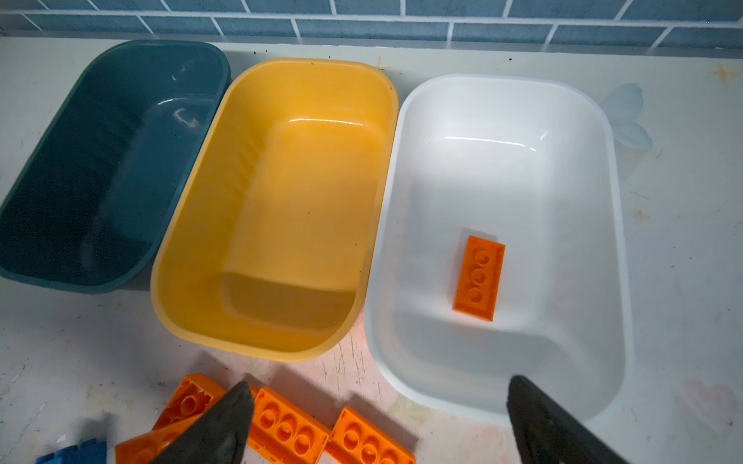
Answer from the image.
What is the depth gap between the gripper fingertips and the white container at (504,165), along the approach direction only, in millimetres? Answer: I'd say 207 millimetres.
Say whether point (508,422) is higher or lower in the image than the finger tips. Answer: Point (508,422) is lower in the image.
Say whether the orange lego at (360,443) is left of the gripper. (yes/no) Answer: yes
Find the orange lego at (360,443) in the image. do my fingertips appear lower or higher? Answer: The fingertips are higher in the image.
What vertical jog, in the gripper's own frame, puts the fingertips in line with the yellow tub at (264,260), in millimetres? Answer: Move 45 millimetres down.
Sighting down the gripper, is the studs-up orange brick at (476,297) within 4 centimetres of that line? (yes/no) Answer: no
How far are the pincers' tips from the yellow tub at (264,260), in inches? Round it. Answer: I'd put it at 8 inches.
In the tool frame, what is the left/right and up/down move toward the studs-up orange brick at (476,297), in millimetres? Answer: Move 85 millimetres right and 50 millimetres down.
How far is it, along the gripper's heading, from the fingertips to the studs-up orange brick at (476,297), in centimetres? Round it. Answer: 11 centimetres from the fingertips.
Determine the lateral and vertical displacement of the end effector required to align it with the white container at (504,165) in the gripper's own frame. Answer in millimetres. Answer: It's 132 millimetres right and 33 millimetres up.
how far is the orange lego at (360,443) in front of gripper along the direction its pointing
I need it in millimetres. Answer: Around 54 millimetres to go.
